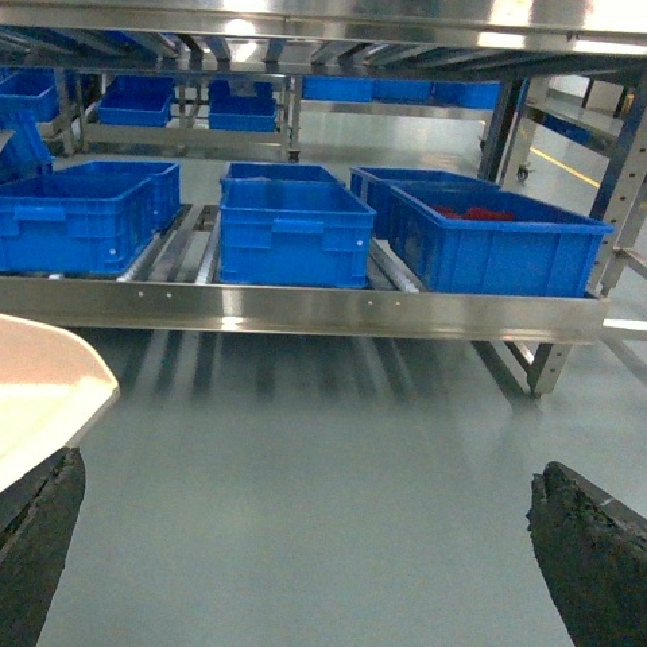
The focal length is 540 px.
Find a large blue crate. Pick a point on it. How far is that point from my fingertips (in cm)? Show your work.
Where the fingertips would meet: pixel (302, 456), depth ≈ 10.1 cm
Large blue crate: pixel (287, 232), depth ≈ 109.3 cm
Ahead = object depth - fingertip depth = 109.3 - 10.1 = 99.2 cm
Right of the fingertips ≈ 5.9 cm
Down from the fingertips ≈ -23.0 cm
Distance = √(ahead² + right² + down²) = √(99.2² + 5.9² + (-23.0)²) = 102.0 cm
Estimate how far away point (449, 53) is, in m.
1.189
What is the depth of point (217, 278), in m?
1.293
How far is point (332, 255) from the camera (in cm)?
111.5
